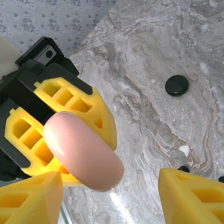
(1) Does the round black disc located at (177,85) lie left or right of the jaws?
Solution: Right
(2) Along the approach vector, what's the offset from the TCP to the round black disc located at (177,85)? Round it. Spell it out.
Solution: Thirty-two centimetres
